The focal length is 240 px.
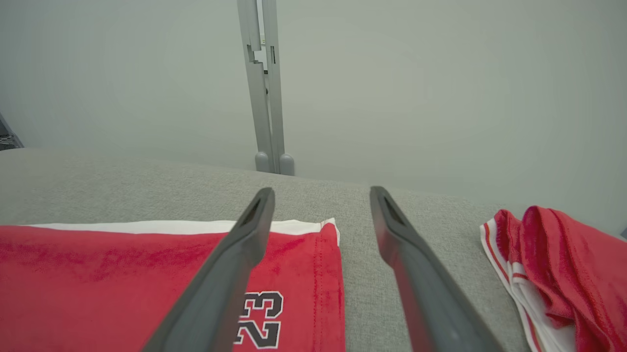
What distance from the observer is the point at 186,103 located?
2.094ft

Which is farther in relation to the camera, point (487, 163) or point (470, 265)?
point (487, 163)

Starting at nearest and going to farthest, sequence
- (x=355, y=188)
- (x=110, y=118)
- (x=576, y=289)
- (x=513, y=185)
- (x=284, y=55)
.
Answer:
(x=576, y=289)
(x=355, y=188)
(x=284, y=55)
(x=513, y=185)
(x=110, y=118)

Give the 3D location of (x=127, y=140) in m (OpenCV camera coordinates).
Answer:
(-0.587, -0.113, 0.753)

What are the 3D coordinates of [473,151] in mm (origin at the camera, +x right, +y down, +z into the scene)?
(368, -56, 550)

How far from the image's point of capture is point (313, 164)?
0.66 metres

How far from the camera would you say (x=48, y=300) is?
0.14m

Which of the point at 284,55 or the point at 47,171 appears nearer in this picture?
the point at 47,171

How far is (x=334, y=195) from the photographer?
30.7 cm

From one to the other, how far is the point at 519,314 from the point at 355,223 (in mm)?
149

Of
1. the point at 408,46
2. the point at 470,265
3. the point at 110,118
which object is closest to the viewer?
the point at 470,265

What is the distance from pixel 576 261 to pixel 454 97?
1.349 ft

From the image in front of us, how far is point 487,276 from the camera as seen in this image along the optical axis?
0.20 m

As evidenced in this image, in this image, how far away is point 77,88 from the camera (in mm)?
685

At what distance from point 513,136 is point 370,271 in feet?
1.70

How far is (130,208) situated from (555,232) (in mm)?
405

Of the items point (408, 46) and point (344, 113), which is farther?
point (344, 113)

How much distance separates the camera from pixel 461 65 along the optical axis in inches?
18.28

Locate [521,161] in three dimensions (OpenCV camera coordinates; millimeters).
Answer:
(474, -32, 538)

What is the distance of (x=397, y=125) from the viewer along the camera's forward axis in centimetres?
55.5

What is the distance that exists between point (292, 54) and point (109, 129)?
0.65 metres

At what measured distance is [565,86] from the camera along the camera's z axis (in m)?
0.44

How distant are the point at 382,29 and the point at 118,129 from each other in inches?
31.51
